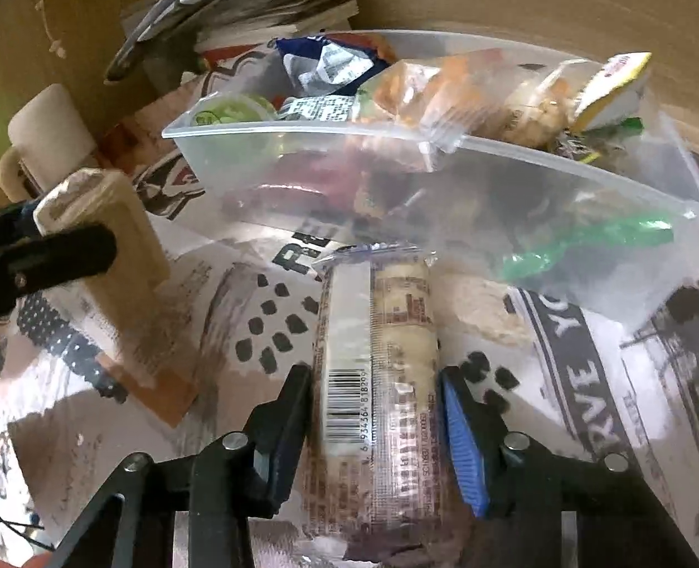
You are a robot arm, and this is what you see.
1. distance from camera to the long wrapped roll at (376, 369)?
10.7 centimetres
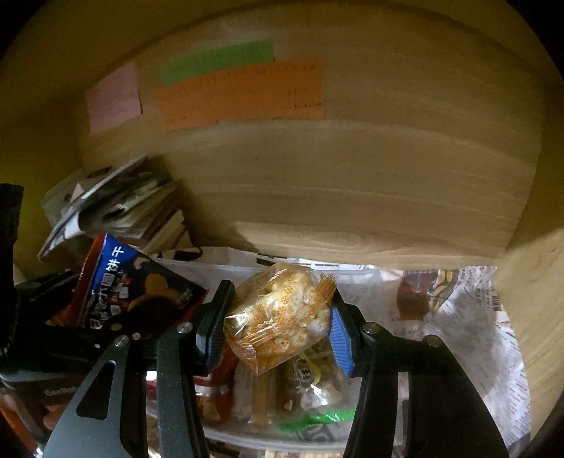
2. distance from camera to the wooden back wall at (353, 169)?
21.6 centimetres
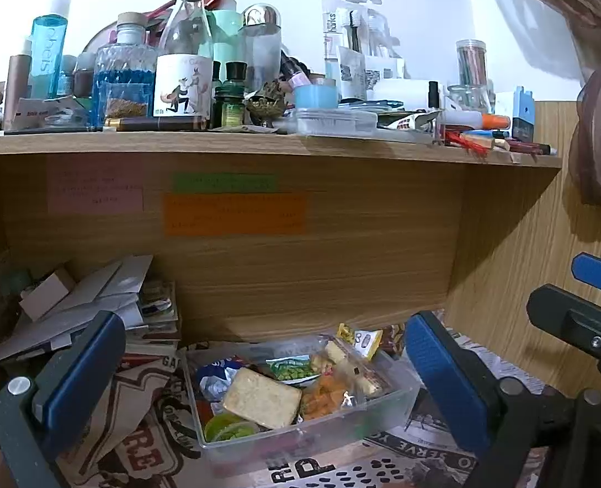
3. distance from camera to the yellow packet at (355, 337)?
45.1 centimetres
